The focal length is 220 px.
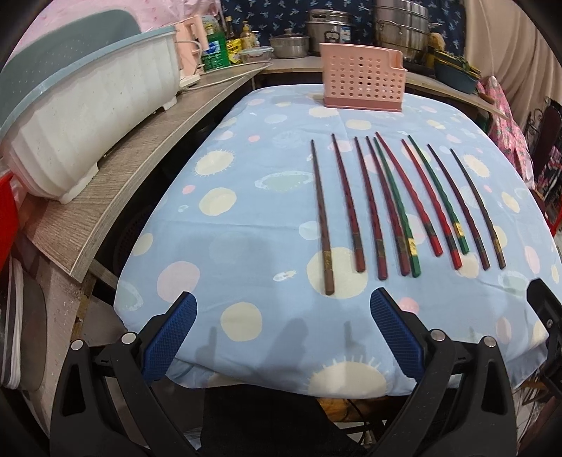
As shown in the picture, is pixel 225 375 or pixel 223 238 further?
pixel 223 238

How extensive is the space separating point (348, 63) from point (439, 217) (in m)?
0.340

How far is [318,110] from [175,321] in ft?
1.444

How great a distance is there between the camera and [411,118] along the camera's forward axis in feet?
1.195

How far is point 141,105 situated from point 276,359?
41.9 cm

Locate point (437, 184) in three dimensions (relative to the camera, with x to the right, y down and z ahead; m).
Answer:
(0.209, -0.058, 0.231)

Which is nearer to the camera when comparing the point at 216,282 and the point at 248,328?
the point at 248,328

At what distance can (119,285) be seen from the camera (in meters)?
0.195

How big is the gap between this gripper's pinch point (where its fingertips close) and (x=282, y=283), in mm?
54

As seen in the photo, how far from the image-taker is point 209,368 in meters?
0.147

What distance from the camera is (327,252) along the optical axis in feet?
0.638

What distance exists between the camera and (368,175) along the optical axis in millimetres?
257

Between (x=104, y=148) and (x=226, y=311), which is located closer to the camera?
(x=226, y=311)

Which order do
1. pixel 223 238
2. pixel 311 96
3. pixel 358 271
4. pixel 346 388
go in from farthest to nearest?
pixel 311 96
pixel 223 238
pixel 358 271
pixel 346 388

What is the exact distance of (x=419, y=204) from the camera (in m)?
0.214

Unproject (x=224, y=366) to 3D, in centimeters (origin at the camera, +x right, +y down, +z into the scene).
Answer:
(-4.6, 11.2, 14.4)

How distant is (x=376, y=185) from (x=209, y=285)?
21.9 cm

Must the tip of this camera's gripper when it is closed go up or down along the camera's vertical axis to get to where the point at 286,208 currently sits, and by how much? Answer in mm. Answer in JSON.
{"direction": "up", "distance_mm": 56}

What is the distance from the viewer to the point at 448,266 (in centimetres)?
16.7

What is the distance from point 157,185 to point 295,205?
1.788 ft

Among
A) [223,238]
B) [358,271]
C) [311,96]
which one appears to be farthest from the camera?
[311,96]

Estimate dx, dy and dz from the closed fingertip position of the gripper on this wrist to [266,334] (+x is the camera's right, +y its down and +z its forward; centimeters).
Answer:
(-1.2, 4.9, 2.6)

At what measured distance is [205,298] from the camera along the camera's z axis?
0.587ft

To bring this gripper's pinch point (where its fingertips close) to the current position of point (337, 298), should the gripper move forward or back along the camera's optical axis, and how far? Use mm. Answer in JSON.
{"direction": "forward", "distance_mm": 38}

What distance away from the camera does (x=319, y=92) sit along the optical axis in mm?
478

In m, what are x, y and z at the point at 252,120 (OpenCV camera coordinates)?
(-0.058, -0.216, 0.394)

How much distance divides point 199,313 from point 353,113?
434 millimetres
